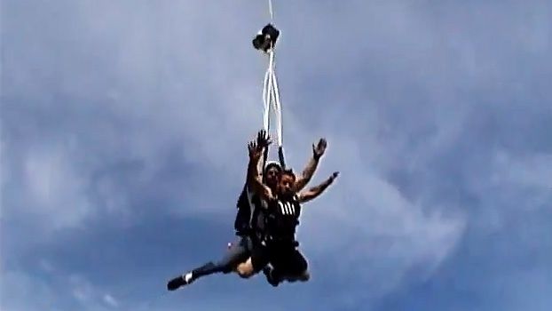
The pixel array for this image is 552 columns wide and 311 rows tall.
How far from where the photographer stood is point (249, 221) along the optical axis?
10.5 metres

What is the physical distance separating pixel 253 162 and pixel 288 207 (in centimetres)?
69

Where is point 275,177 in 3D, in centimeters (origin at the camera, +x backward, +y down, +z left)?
(-1038, 25, 1)

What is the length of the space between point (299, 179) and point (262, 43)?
5.29ft

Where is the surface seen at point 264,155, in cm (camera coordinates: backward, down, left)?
(-1017, 0, 13)

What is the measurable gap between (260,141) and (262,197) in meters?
0.81

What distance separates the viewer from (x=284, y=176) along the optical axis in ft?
34.1

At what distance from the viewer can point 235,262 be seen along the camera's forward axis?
1088 centimetres

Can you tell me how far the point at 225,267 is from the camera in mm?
10914

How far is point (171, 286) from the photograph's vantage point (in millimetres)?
10727

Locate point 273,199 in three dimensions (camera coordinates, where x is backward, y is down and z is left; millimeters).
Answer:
(-10188, 486, 25)

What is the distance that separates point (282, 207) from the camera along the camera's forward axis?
33.4ft

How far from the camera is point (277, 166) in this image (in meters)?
10.5

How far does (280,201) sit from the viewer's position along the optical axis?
10.2 m

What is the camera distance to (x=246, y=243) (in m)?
10.8

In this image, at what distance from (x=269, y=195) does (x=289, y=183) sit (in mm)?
307

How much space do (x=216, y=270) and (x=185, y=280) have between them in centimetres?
40
